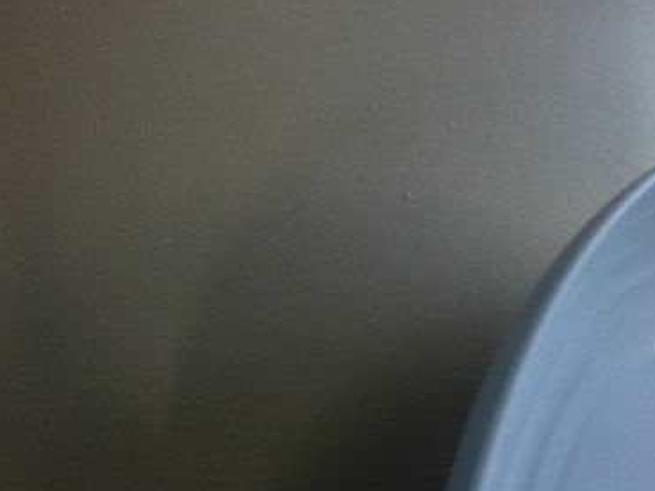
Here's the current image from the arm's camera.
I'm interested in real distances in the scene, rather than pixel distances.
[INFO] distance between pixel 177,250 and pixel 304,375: 0.039 meters
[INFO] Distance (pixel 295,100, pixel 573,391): 0.093 meters
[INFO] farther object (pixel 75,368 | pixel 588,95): pixel 588,95
